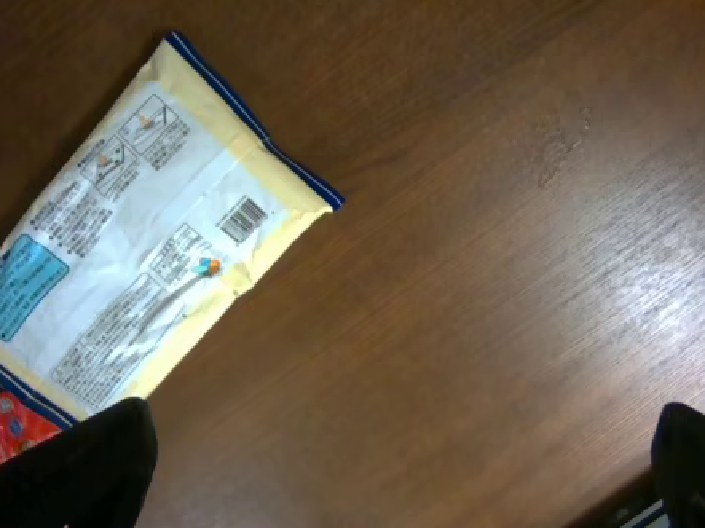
Input: A card covers exactly one half of the image, right or left. Which half must it be if the printed barcode is hidden?
A: right
B: left
Output: B
Input: If this photo were printed and then turned round through a full circle, which side would the printed barcode be on, left or right?
A: right
B: left
Output: B
